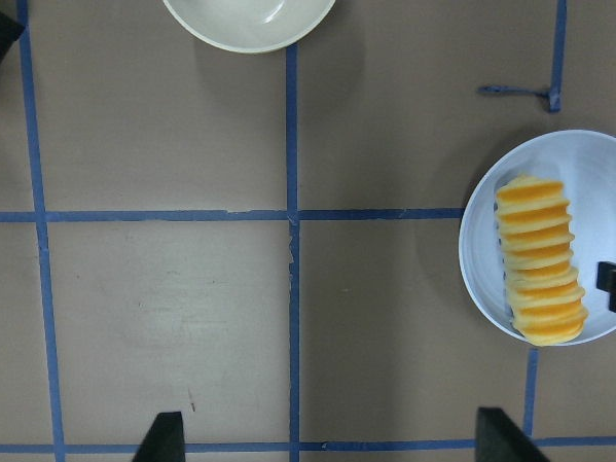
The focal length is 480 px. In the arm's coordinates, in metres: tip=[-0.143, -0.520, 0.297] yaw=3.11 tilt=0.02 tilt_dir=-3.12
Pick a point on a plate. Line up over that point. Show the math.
Plate: pixel (480, 258)
Going straight down, the gripper lands at: (298, 273)
Gap right in the picture ≈ 0.176 m
Gap up in the picture ≈ 0.012 m
Picture right, in the arm's axes = (cos(yaw), sin(yaw)) = (cos(3.11), sin(3.11)) = (-1.000, 0.032)
Picture up, in the arm's axes = (-sin(yaw), cos(yaw)) = (-0.032, -1.000)
Move = gap right × picture right + gap up × picture up = 0.176 × (-1.000, 0.032) + 0.012 × (-0.032, -1.000) = (-0.176, -0.006) m
Goal = tip + move = (-0.143, -0.520) + (-0.176, -0.006) = (-0.319, -0.526) m
Distance to move = √((-0.176)² + (-0.006)²) = 0.176 m
Lined up to begin with (within 0.02 m)? 0.176 ≥ 0.02, so no
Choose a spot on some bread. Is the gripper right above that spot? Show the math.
Bread: pixel (540, 262)
Going straight down, the gripper lands at: (298, 273)
Gap right in the picture ≈ 0.213 m
Gap up in the picture ≈ 0.012 m
Picture right, in the arm's axes = (cos(yaw), sin(yaw)) = (cos(3.11), sin(3.11)) = (-1.000, 0.032)
Picture up, in the arm's axes = (-sin(yaw), cos(yaw)) = (-0.032, -1.000)
Move = gap right × picture right + gap up × picture up = 0.213 × (-1.000, 0.032) + 0.012 × (-0.032, -1.000) = (-0.213, -0.005) m
Goal = tip + move = (-0.143, -0.520) + (-0.213, -0.005) = (-0.356, -0.525) m
Distance to move = √((-0.213)² + (-0.005)²) = 0.213 m
Lined up (within 0.02 m)? 0.213 ≥ 0.02, so no
